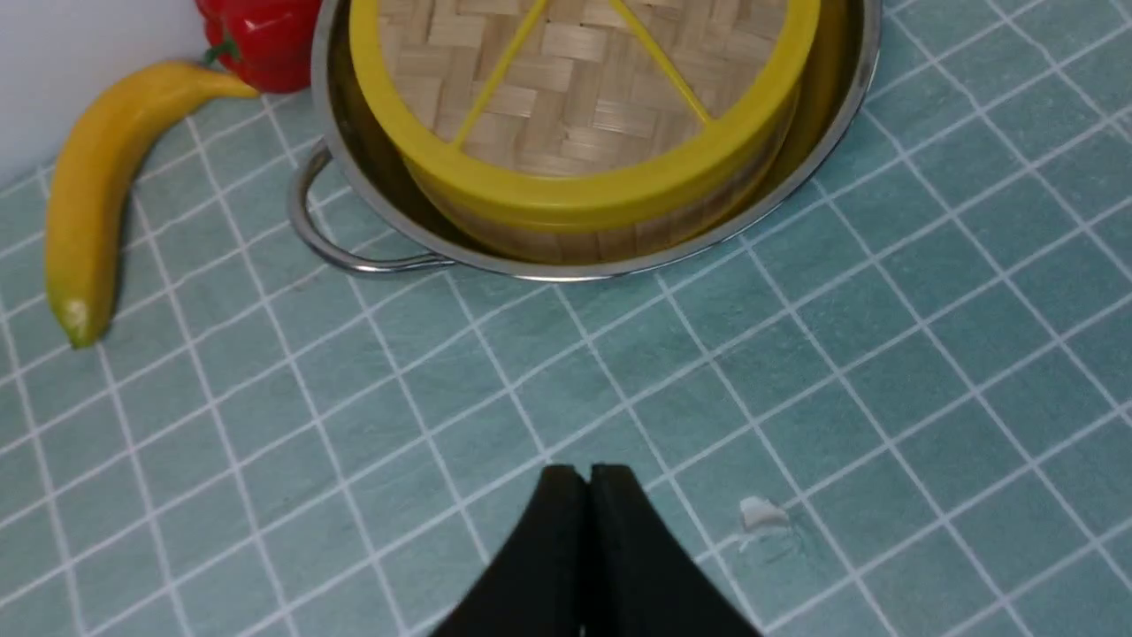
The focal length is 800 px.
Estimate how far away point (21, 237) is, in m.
0.479
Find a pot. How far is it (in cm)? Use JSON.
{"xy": [355, 144], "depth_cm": 39.0}
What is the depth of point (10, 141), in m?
0.479
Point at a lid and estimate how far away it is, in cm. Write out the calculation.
Position in the image: (603, 95)
Opposite edges: (370, 106), (779, 106)
Span in pixels = 779 - 370 = 409 px
Physical span ≈ 18.0 cm
Distance from the camera = focal length * physical span / span in pixels = 800 * 18.0 / 409 = 35.2 cm
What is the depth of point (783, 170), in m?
0.362
